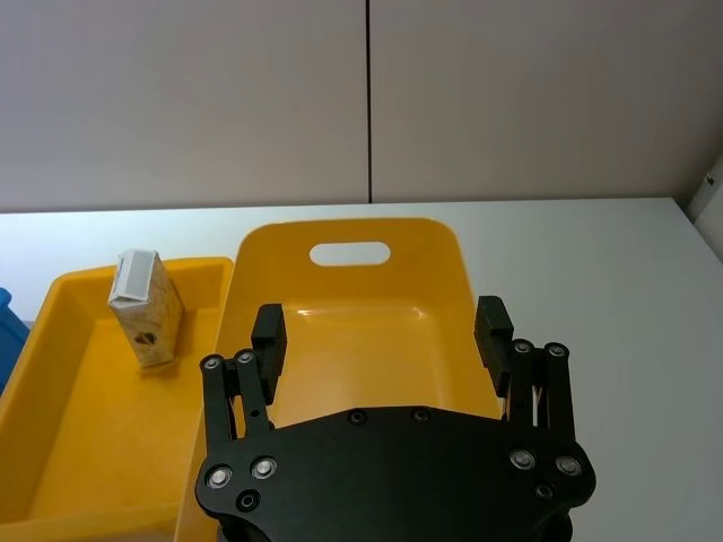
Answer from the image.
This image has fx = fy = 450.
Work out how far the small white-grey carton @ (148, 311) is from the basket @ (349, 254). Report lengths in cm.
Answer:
Approximately 25.3 centimeters.
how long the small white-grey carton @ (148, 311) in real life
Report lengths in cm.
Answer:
11.7 centimeters.
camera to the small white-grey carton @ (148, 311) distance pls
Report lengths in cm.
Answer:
Estimated at 40.9 centimeters.
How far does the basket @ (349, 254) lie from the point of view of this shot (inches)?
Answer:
Around 22.7 inches.
